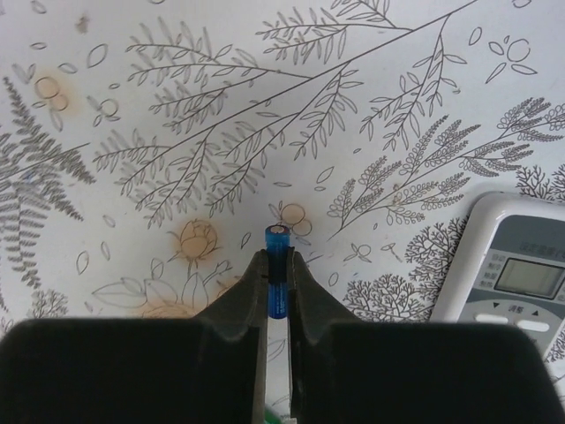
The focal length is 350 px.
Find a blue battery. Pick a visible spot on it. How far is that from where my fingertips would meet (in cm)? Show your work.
Where the fingertips would meet: pixel (279, 260), depth ~ 14.9 cm
Blue battery: pixel (277, 234), depth ~ 14.4 cm
Forward = object depth - fingertip depth = 14.4 - 14.9 = -0.5 cm
Right of the fingertips ~ -0.1 cm
Down from the fingertips ~ -1.1 cm
Total distance = sqrt(forward**2 + right**2 + down**2) = sqrt((-0.5)**2 + (-0.1)**2 + (-1.1)**2) = 1.2 cm
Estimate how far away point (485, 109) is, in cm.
13.7
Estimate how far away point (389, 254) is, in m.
0.16
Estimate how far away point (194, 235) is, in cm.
15.5
